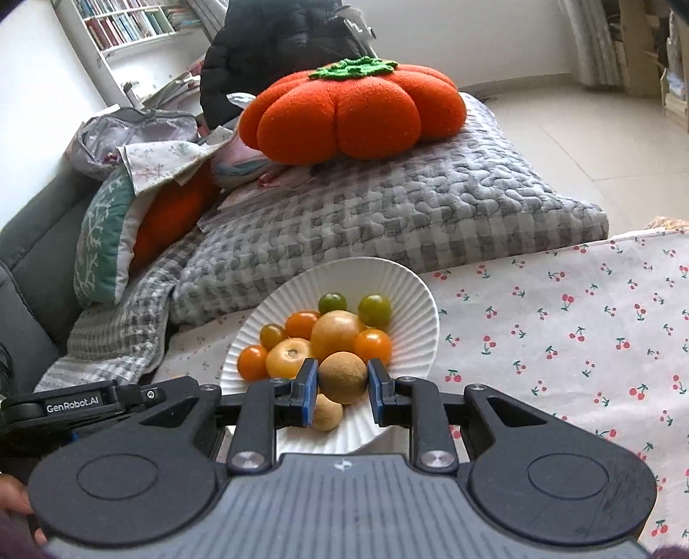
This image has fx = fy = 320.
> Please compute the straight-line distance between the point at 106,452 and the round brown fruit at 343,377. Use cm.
About 9.5 cm, straight-line.
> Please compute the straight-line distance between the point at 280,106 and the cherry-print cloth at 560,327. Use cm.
About 41.4 cm, straight-line.
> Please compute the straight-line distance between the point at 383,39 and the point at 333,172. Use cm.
About 188.7 cm, straight-line.
